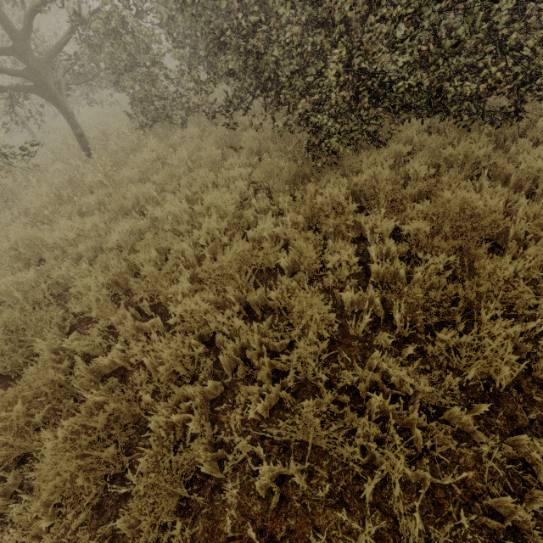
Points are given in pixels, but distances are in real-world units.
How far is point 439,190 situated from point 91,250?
5869mm

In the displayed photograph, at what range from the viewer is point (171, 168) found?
645 cm

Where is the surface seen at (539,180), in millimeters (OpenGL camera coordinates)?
(3686, 1256, -3738)

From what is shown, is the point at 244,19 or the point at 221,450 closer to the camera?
the point at 221,450

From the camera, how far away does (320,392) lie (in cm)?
266

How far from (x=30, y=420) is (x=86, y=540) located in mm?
1258

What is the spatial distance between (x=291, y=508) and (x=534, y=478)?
5.89 feet

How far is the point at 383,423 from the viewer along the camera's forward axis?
2.38 metres

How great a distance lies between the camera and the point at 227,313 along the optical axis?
3.01 meters

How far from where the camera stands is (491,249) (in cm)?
347

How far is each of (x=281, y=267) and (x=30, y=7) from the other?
25.6 ft

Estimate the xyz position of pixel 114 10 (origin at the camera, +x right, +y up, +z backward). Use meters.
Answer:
(-3.41, 5.66, -5.89)

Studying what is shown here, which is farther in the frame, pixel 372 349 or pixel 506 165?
pixel 506 165

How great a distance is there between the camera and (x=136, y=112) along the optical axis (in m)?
7.59

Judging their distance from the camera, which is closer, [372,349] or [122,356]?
[372,349]

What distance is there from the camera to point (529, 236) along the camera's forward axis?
312cm

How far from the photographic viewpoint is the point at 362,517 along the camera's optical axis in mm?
2006

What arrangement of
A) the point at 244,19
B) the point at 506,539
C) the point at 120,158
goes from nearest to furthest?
the point at 506,539
the point at 244,19
the point at 120,158

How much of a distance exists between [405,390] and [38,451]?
11.2 feet

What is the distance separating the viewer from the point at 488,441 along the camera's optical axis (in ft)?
6.71

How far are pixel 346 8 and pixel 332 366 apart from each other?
12.6 ft

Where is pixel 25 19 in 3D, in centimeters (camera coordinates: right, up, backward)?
(-532, 543, -586)

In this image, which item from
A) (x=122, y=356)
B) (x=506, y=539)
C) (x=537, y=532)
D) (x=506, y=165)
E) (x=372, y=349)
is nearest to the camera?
(x=537, y=532)
